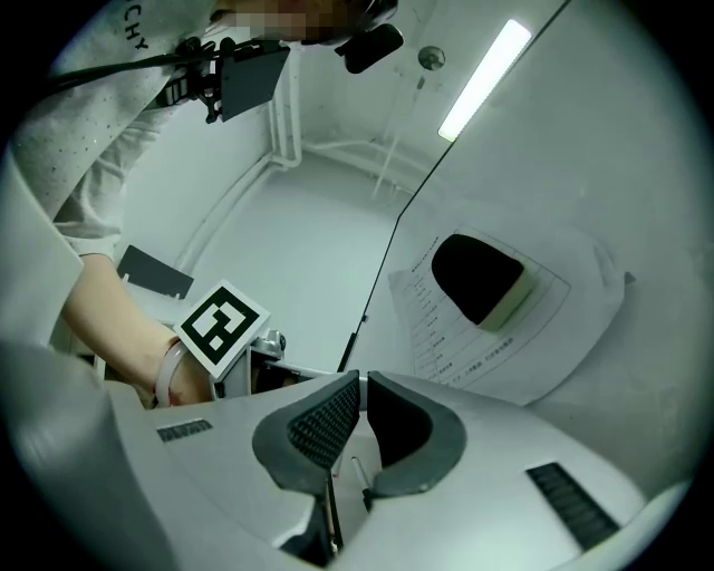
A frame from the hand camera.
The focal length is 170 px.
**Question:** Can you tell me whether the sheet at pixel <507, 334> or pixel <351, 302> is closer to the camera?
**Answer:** sheet at pixel <507, 334>

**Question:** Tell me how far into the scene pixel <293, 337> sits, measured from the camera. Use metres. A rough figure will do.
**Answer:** 1.63

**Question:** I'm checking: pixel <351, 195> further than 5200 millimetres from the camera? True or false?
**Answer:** False.

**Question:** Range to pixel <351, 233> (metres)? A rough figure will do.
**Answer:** 2.03

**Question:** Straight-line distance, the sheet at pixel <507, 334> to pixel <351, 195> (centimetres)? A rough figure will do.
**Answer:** 247

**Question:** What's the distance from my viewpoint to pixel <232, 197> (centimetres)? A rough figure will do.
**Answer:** 162

